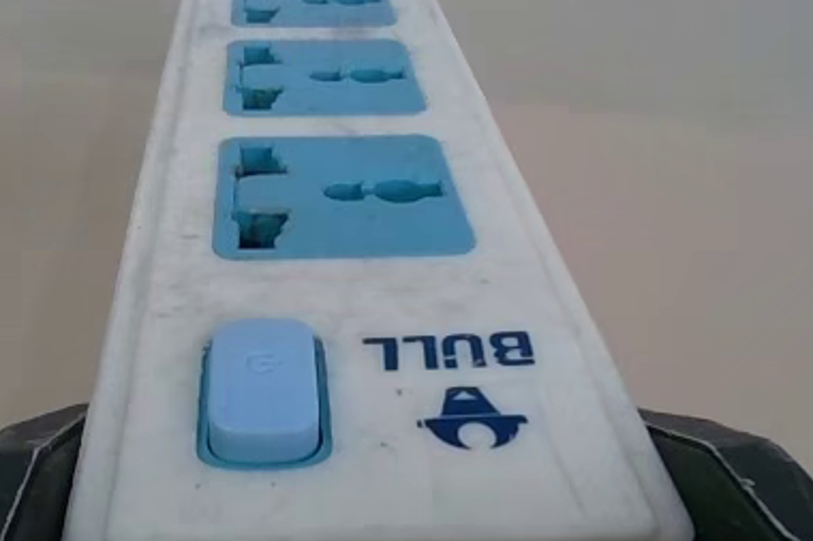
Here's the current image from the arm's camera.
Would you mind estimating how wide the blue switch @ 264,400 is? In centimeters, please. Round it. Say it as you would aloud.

One centimetre

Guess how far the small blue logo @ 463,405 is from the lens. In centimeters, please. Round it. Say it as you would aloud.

Eight centimetres

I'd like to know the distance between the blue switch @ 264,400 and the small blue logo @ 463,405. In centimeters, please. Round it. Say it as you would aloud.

Two centimetres

